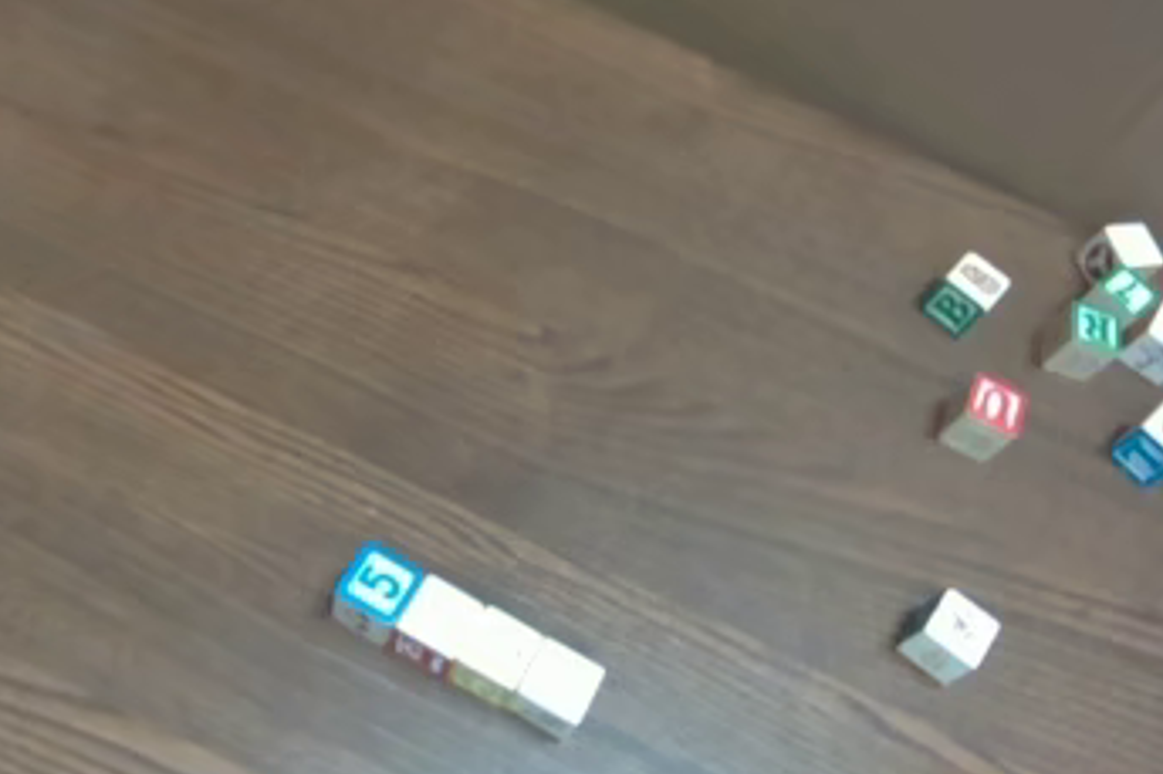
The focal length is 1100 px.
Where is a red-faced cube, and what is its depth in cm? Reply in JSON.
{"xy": [985, 427], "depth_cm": 58.8}
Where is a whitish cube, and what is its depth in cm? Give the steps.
Pixel: (955, 630)
Endpoints: (914, 612), (983, 661)
Size in the image = sqrt((983 - 914)^2 + (661 - 612)^2) = 85 px
Real size: about 3.9 cm
Depth = focal length * real size / size in the image = 1100 * 3.9 / 85 = 50.5 cm
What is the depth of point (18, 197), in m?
0.576
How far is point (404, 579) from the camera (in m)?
0.490
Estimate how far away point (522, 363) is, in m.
0.585
